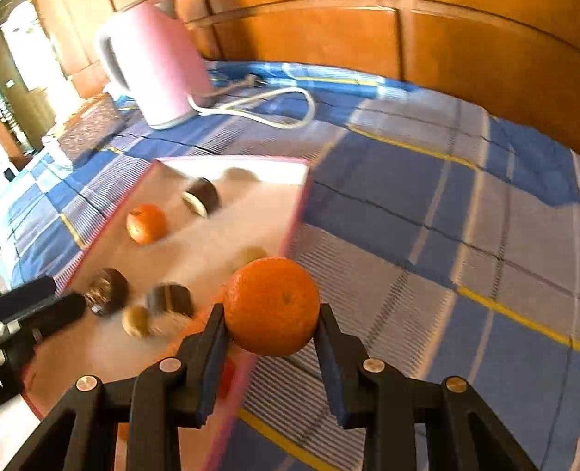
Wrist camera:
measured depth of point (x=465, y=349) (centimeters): 15.8
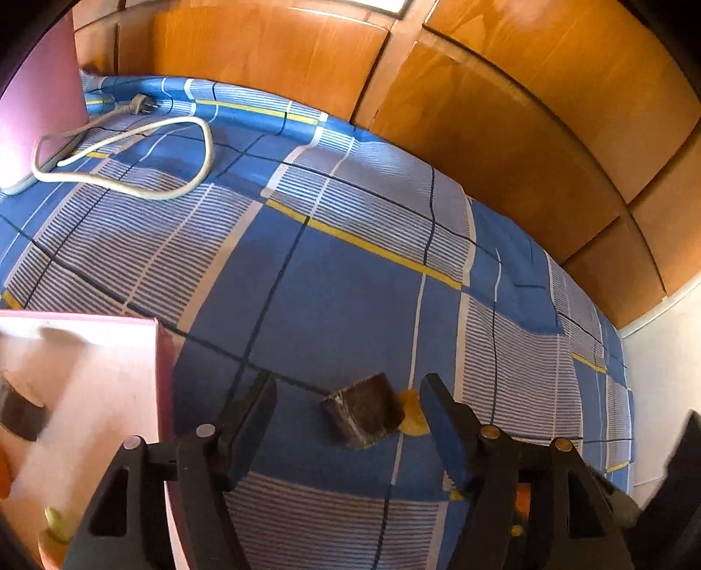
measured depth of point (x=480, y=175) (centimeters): 26.9
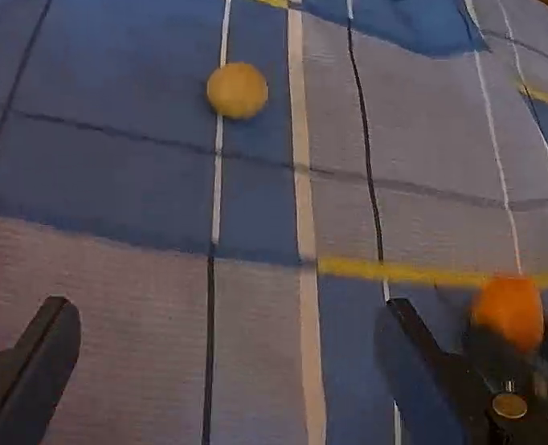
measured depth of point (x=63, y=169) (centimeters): 18.3
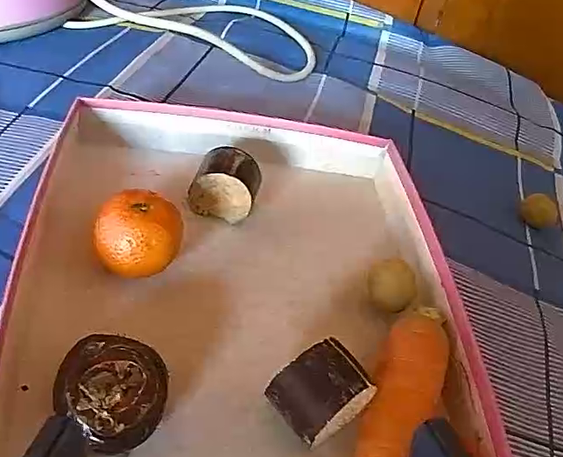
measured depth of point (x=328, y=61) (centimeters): 44.2
